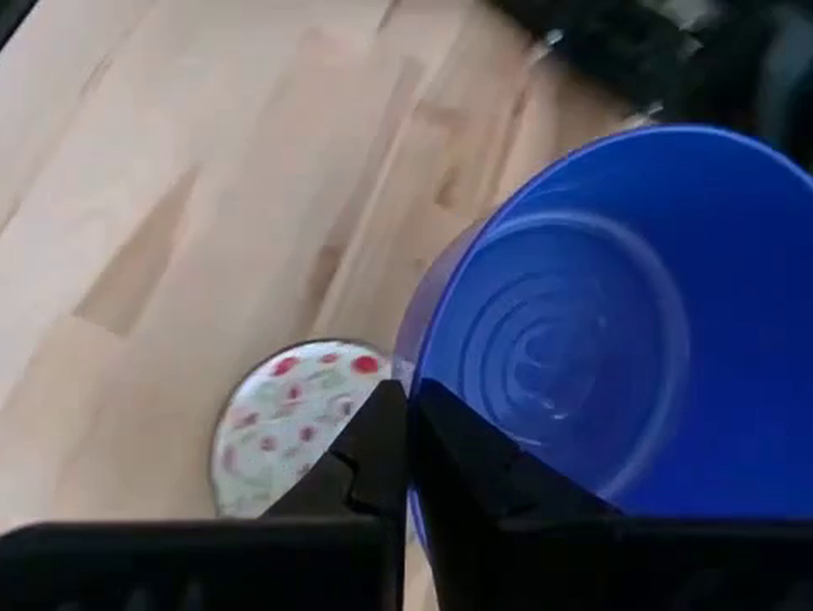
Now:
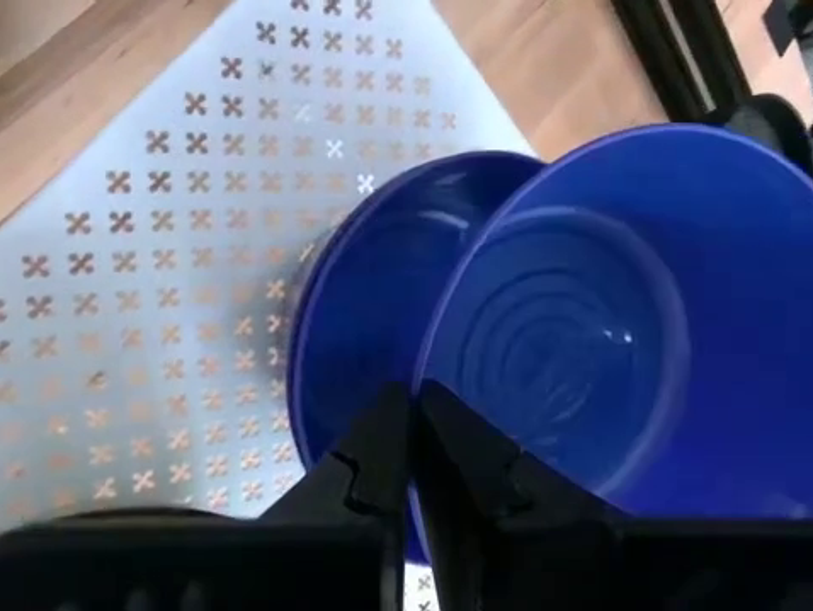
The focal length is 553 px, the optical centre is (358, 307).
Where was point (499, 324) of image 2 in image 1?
moved
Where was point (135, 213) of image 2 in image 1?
hidden
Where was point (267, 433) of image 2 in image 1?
out of view
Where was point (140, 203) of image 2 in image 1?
hidden
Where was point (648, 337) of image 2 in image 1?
moved
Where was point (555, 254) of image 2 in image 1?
moved
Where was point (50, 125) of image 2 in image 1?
hidden
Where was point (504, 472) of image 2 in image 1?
on the gripper
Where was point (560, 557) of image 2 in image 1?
on the gripper
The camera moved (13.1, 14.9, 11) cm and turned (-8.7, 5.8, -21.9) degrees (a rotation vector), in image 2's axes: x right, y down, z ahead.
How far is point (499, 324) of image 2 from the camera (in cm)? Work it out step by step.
Match in image 1: it moved, so can't triangulate
Depth by eye ~ 15.3 cm
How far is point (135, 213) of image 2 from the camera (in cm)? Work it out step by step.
Match in image 1: hidden, so can't triangulate
Depth by eye ~ 16.0 cm
